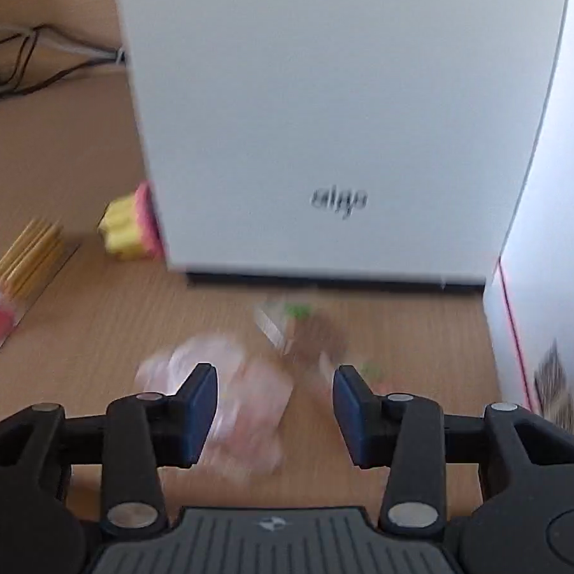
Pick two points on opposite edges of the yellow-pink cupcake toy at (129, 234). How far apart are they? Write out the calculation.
Physical span ≈ 4.7 cm
Endpoints: (121, 196), (135, 259)
Span in the image = √((135 − 121)² + (259 − 196)²) = 65 px
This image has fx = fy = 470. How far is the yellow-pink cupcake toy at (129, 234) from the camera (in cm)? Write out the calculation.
Distance = focal length × physical span / span in the image = 470 × 4.7 / 65 = 34.0 cm
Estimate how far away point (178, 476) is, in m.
0.231
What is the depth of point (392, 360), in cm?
28.1
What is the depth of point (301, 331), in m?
0.300
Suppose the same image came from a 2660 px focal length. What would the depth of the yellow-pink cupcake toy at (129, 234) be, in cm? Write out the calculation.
Distance = focal length × physical span / span in the image = 2660 × 4.7 / 65 = 192.3 cm
